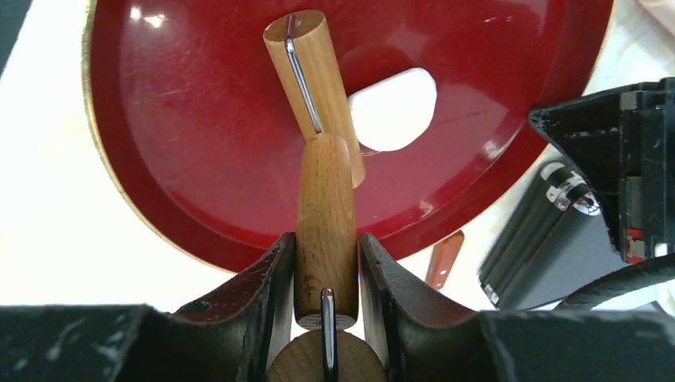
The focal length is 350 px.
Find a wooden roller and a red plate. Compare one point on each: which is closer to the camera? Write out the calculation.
Wooden roller: pixel (326, 267), depth ≈ 12.6 cm
Red plate: pixel (197, 131), depth ≈ 19.9 cm
Compare the depths: 12.6 < 19.9
Answer: wooden roller
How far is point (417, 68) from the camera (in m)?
0.196
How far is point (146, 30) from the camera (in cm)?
14.9
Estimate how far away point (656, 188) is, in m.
0.175
